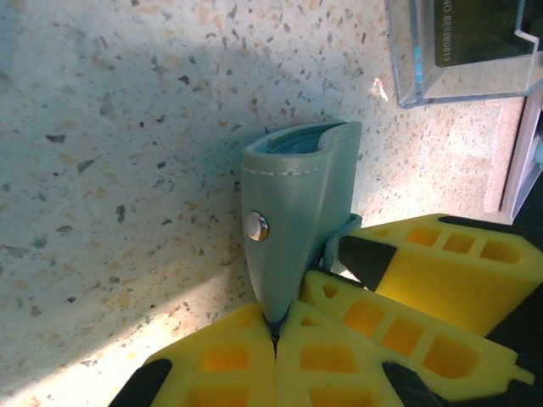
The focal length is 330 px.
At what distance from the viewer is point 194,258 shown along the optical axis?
0.100 m

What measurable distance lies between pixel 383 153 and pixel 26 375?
15.4cm

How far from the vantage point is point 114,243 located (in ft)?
0.264

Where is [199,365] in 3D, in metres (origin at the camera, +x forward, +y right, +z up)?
(0.065, -0.014, -0.032)

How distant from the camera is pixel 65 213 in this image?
0.071 metres

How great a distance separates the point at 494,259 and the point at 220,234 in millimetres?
89

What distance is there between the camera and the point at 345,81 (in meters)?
0.123

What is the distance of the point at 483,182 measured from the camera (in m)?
0.326

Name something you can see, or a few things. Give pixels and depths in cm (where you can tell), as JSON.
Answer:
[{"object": "clear plastic box", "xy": [407, 59]}, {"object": "card holder", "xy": [297, 212], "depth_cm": 7.0}, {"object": "dark credit card", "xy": [479, 34], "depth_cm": 13.5}]

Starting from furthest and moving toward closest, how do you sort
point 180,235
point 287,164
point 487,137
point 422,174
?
point 487,137, point 422,174, point 180,235, point 287,164

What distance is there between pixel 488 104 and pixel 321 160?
0.253m

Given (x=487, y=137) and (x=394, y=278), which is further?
(x=487, y=137)

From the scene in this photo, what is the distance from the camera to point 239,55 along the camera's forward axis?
0.088m

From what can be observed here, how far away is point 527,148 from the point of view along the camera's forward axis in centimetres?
36.1

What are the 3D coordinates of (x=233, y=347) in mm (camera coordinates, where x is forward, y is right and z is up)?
(69, -8, -30)

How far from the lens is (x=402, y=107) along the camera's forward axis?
0.158 m

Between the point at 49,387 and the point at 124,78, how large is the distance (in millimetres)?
76

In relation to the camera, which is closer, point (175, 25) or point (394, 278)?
point (175, 25)
